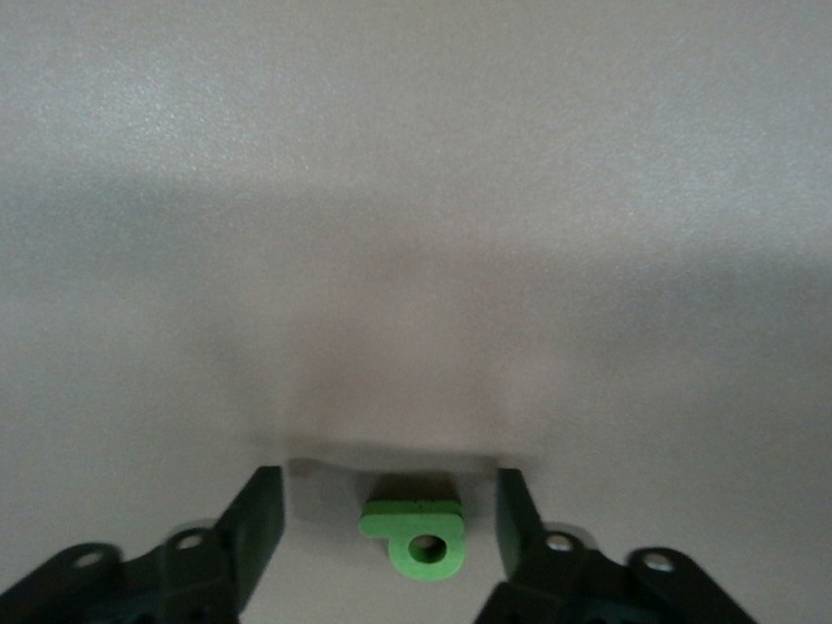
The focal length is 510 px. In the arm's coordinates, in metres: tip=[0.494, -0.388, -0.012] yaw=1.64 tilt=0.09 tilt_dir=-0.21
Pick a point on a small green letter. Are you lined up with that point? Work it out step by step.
Small green letter: at (415, 534)
Where the gripper would land: (388, 508)
Error right in the picture ≈ 0.009 m
Error up in the picture ≈ -0.003 m
Picture right, in the arm's axes = (cos(yaw), sin(yaw)) = (cos(1.64), sin(1.64)) = (-0.069, 0.998)
Picture up, in the arm's axes = (-sin(yaw), cos(yaw)) = (-0.998, -0.069)
Move = error right · picture right + error up · picture up = 0.009 · (-0.069, 0.998) + (-0.003) · (-0.998, -0.069) = (0.002, 0.009) m
Goal = tip + move = (0.494, -0.388) + (0.002, 0.009) = (0.496, -0.379) m
Distance to move = √(0.002² + 0.009²) = 0.009 m
Lined up (within 0.02 m)? 0.009 < 0.02, so yes
